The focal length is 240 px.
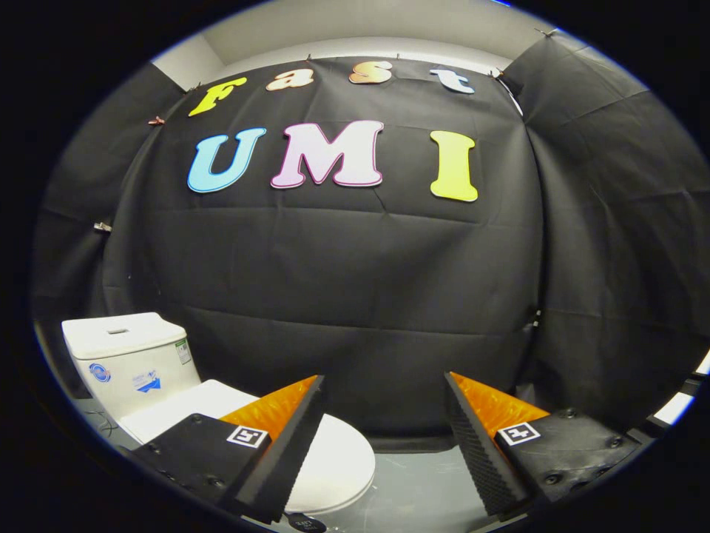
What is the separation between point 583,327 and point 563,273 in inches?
8.27

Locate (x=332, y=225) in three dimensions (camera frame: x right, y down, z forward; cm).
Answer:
(-6.9, -14.0, 71.1)

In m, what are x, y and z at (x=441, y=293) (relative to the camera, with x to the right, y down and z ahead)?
(0.257, 0.091, 0.683)

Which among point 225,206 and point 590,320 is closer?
point 590,320

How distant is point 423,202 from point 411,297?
33.6cm

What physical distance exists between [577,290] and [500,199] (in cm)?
43.3

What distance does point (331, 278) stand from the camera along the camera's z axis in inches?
27.48

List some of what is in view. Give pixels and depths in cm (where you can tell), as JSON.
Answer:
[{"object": "blue-and-white rectangular sticker", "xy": [148, 381]}, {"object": "small square black-and-white marker tag", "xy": [248, 436]}, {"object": "lid", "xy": [337, 463]}, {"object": "greenish-edged label", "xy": [183, 352]}, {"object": "boxy white cistern", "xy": [125, 355]}, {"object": "black cloth booth wall", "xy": [365, 296], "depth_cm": 69.1}]

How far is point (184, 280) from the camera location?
0.707 meters

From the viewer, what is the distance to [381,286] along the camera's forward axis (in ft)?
2.269

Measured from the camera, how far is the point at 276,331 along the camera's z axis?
68.9 cm

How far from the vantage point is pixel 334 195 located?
71.9 cm

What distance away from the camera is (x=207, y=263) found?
28.05 inches

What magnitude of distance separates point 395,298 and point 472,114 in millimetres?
909

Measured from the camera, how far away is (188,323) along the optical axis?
27.31 inches

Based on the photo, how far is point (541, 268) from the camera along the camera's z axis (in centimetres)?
65.4

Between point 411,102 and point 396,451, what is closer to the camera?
point 396,451
